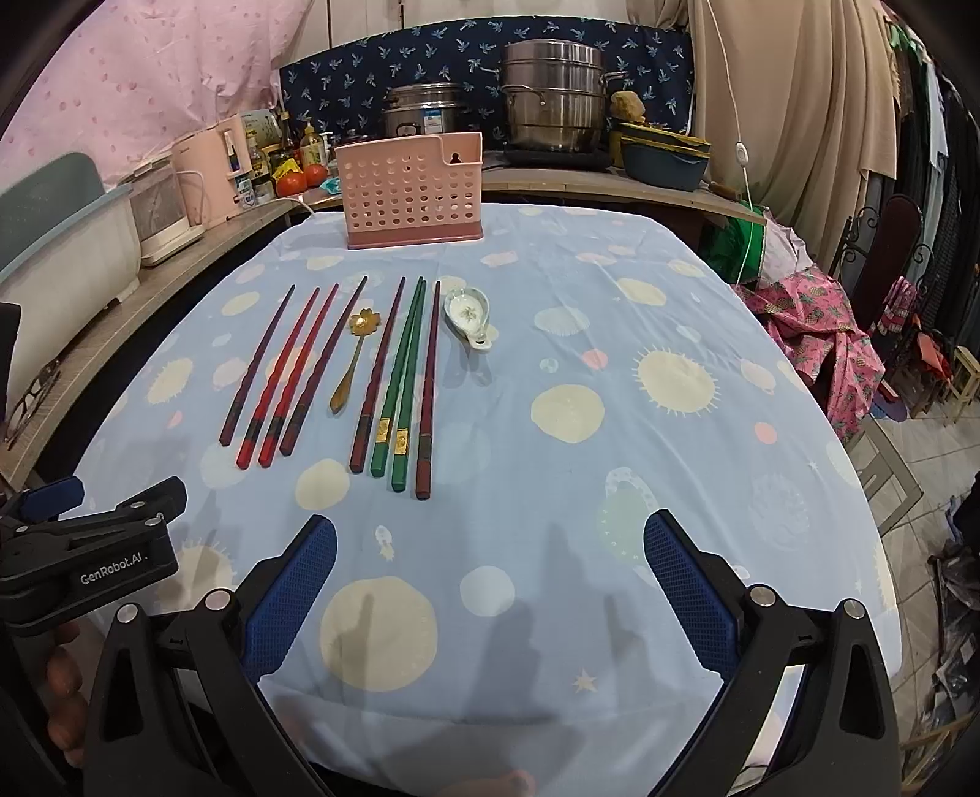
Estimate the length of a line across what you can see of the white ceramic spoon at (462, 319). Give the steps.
Real span ≈ 3.7 cm
Edges: (445, 321), (489, 318)
Span in the image = √((489 − 445)² + (321 − 318)²) = 44 px
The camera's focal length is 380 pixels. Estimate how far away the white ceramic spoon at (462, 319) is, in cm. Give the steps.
Distance from the camera = focal length × real span ÷ span in the image = 380 × 3.7 ÷ 44 = 32.0 cm
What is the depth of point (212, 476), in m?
0.197
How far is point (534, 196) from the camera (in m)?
0.691
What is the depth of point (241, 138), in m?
0.519
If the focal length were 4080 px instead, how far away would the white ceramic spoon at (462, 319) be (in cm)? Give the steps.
Distance from the camera = focal length × real span ÷ span in the image = 4080 × 3.7 ÷ 44 = 343.1 cm
